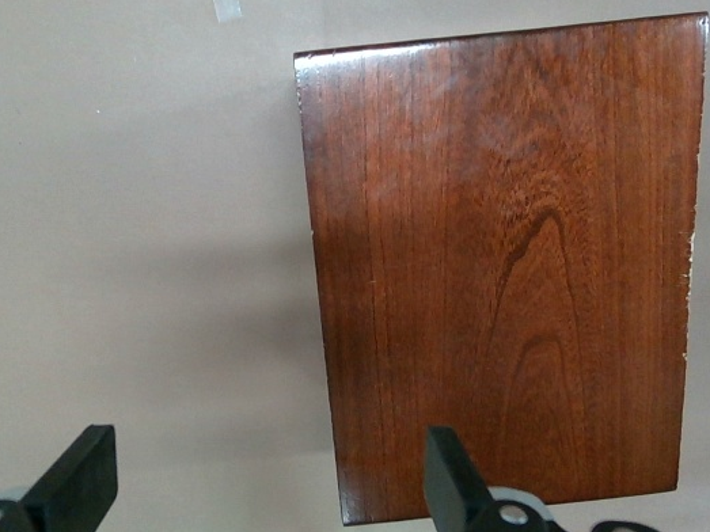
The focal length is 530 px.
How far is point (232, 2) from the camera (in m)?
0.508
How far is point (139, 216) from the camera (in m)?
0.553
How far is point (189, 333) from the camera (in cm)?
58.2
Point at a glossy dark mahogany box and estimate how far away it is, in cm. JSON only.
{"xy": [504, 261], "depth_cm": 35.3}
